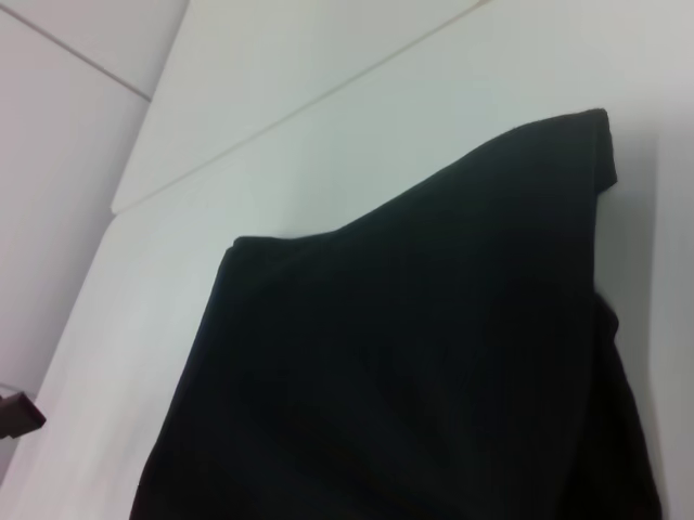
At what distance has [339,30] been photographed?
0.511m

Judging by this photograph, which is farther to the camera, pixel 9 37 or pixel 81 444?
pixel 9 37

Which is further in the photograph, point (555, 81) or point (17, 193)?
point (17, 193)

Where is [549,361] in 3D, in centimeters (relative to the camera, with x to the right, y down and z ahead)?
(7.0, 3.6, 23.6)

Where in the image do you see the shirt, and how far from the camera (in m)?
(434, 356), 0.275 m

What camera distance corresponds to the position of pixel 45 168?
2.548ft

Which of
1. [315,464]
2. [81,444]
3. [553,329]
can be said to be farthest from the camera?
[81,444]

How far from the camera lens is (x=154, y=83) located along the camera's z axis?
88.1 centimetres

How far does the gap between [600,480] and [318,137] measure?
316mm

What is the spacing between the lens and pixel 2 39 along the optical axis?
752mm

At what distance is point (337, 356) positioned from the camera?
1.061 feet

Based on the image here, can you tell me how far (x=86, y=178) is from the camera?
809mm

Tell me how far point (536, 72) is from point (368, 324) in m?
0.147

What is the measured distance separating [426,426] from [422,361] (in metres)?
0.028

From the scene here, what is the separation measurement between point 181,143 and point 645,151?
532mm

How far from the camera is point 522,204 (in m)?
0.274

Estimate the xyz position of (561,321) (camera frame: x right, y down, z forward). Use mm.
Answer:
(76, 22, 241)

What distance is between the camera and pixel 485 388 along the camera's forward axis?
246mm
